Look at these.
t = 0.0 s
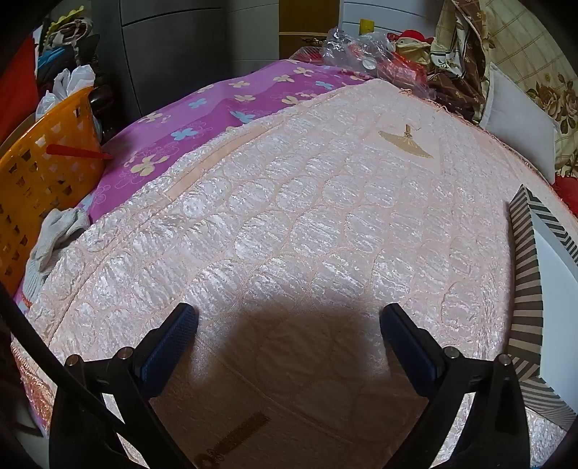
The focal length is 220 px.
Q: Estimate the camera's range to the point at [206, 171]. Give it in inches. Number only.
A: 6.8
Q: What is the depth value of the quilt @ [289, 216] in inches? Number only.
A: 5.9
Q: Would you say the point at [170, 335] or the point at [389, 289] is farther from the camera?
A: point at [389, 289]
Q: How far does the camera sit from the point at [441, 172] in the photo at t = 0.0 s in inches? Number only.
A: 7.7
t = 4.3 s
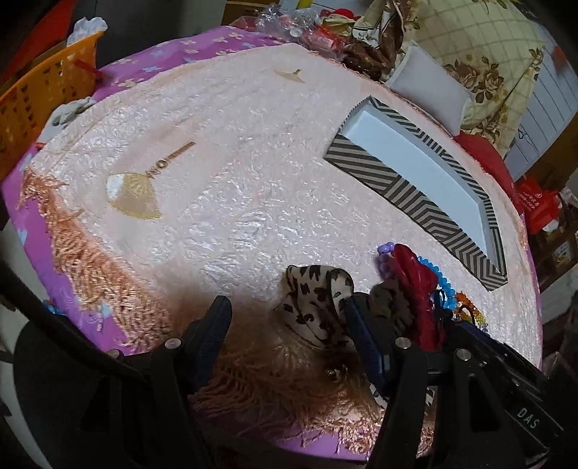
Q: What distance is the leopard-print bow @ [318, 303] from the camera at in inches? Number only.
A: 4.6
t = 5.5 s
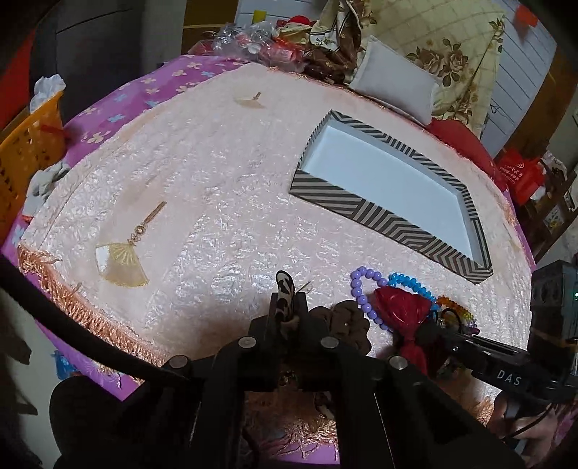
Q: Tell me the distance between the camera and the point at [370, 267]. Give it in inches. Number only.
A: 8.9
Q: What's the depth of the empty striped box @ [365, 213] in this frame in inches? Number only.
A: 9.3
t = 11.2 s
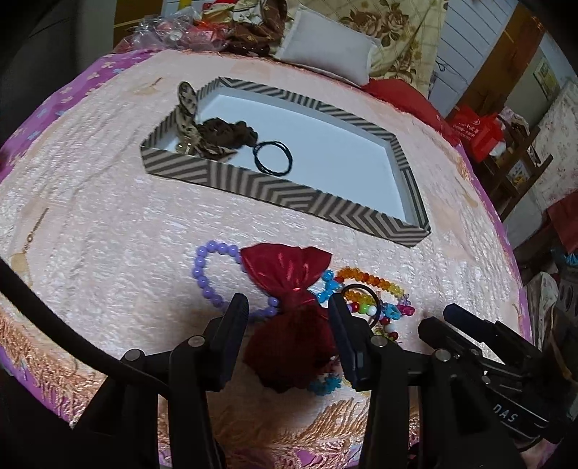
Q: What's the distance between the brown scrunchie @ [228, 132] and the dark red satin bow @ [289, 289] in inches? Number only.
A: 7.3
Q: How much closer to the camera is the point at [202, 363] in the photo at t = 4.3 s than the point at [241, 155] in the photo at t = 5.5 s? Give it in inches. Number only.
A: 8.2
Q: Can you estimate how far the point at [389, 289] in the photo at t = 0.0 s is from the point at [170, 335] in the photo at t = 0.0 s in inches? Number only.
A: 4.6
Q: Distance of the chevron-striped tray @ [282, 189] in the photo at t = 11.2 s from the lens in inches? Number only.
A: 7.8
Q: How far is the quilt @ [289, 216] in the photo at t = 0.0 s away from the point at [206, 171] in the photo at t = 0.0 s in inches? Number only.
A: 3.4
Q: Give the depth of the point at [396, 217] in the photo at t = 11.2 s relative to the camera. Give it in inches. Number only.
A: 10.5
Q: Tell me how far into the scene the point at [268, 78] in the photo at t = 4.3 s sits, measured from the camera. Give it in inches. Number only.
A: 12.6
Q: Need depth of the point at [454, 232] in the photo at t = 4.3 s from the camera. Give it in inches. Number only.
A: 8.3
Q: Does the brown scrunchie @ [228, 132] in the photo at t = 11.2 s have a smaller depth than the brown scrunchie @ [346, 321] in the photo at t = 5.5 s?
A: no
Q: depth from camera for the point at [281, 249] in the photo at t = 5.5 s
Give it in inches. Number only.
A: 8.4
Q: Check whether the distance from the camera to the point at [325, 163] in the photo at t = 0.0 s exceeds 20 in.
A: no
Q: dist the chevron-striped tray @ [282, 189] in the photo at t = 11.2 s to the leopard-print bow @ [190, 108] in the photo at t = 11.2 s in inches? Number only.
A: 6.0
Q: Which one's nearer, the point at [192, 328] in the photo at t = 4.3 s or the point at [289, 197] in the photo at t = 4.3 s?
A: point at [192, 328] in the photo at t = 4.3 s
